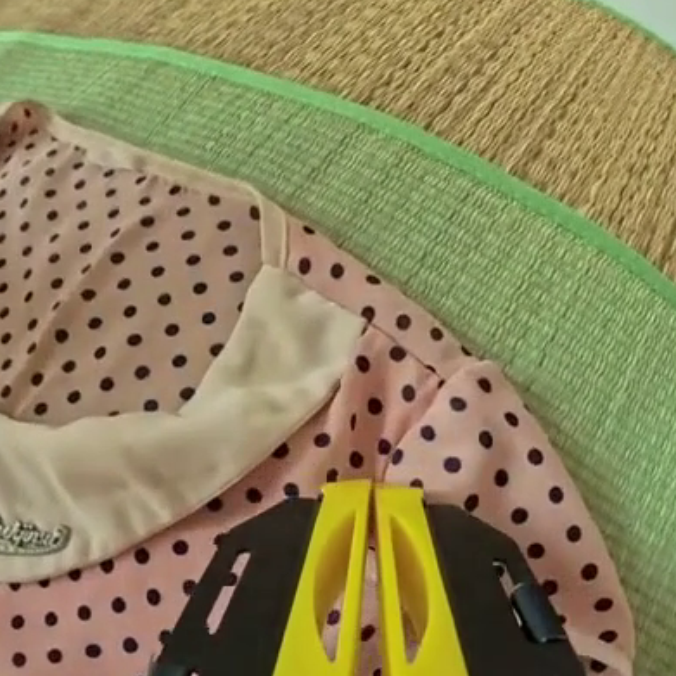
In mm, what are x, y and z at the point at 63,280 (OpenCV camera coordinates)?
(-133, -35, 224)

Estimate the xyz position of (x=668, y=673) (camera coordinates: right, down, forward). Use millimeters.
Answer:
(143, 131, 140)

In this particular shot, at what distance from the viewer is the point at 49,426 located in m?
0.189

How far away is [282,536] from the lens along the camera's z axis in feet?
0.303

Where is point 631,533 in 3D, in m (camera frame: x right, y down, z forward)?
(0.126, 0.075, 0.170)

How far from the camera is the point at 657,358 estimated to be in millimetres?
208

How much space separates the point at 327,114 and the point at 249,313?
0.133 m

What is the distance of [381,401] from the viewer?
7.43 inches

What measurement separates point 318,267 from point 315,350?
1.51 inches

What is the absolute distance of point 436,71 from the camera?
0.290 m

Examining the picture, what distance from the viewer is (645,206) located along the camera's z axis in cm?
24.9

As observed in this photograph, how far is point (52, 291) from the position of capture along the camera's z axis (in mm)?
222

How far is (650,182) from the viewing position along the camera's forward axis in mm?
257

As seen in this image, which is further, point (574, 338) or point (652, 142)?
point (652, 142)

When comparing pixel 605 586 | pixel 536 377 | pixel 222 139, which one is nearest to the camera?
pixel 605 586

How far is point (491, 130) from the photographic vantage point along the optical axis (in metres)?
0.268

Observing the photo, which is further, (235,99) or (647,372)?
(235,99)

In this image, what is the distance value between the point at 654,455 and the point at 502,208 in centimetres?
14.0

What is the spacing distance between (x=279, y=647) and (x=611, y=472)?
0.571ft

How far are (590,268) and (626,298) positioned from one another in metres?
0.023

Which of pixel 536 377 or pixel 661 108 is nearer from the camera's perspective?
pixel 536 377

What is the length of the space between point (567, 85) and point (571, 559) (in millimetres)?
293

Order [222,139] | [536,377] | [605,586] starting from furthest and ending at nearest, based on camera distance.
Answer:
[222,139], [536,377], [605,586]
